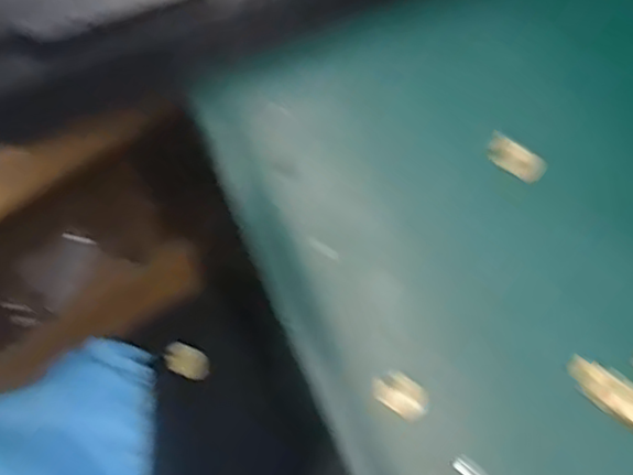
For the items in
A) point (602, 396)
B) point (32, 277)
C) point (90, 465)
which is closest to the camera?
point (602, 396)

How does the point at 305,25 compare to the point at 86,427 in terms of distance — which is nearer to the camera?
the point at 305,25

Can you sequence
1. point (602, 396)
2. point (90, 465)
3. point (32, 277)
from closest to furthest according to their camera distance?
1. point (602, 396)
2. point (90, 465)
3. point (32, 277)

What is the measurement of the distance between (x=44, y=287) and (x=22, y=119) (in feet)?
2.059

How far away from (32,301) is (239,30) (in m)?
0.710

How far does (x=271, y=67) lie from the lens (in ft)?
1.403

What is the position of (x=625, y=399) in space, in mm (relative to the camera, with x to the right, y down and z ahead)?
(151, 79, 376)

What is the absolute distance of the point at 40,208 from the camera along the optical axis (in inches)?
37.73

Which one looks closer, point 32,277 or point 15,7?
point 15,7

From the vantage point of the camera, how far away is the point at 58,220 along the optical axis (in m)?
0.974

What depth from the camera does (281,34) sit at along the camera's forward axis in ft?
1.390

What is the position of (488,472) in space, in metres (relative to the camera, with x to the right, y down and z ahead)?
(0.084, 0.114, 0.378)

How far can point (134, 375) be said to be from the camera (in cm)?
54.7

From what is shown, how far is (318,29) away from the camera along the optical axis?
434mm

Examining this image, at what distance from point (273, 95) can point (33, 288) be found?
2.235 ft

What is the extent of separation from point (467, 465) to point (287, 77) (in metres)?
0.228

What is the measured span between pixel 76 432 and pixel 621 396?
342 mm

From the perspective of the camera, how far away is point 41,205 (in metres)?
0.957

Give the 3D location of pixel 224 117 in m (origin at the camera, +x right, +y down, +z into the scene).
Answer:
(-0.051, -0.066, 0.417)

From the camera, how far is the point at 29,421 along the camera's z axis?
52.0cm

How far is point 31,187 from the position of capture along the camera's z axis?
2.535 feet

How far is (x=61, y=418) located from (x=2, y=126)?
211 mm

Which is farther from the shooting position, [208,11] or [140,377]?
[140,377]
